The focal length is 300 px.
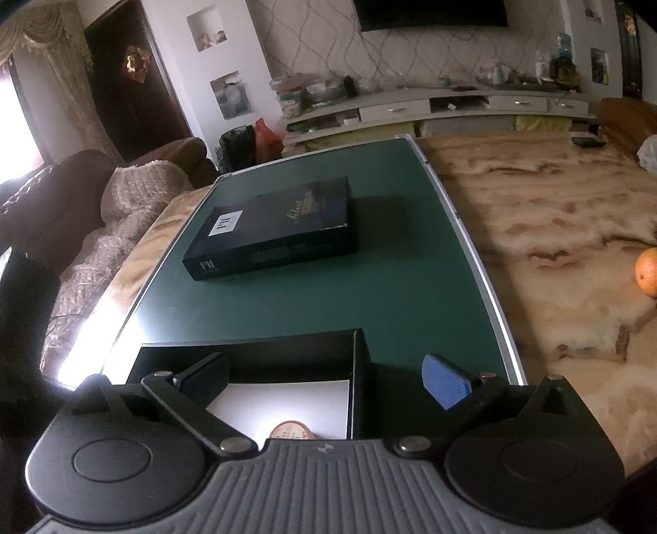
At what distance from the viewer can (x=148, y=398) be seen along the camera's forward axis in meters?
0.07

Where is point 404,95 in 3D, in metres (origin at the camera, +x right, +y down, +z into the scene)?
(0.494, -1.182, 1.626)

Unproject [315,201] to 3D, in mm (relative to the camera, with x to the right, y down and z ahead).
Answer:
(-15, -124, 452)

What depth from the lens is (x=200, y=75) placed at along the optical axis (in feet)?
5.48

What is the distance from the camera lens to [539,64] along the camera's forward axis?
137.4 cm

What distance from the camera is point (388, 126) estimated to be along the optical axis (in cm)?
170.5

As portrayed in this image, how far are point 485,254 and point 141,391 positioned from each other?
1.306 feet

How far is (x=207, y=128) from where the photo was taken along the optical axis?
77.27 inches

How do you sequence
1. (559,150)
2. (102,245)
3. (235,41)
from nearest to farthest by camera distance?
(559,150), (102,245), (235,41)

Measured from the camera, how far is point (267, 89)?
1761mm

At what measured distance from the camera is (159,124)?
6.693 feet

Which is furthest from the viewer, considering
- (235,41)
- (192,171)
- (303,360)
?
(235,41)

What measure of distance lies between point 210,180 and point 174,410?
1655mm

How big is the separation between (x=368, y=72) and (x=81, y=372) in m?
2.16

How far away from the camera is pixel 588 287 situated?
27.7cm

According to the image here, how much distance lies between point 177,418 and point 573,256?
0.46 meters

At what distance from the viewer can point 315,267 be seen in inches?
16.28

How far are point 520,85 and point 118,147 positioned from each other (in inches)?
119.81

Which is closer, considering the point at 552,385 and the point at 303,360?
the point at 552,385

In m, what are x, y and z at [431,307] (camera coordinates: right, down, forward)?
(0.113, 0.026, 0.316)

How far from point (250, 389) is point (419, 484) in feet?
0.91

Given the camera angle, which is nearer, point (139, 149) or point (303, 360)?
point (303, 360)

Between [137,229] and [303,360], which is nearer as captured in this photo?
[303,360]
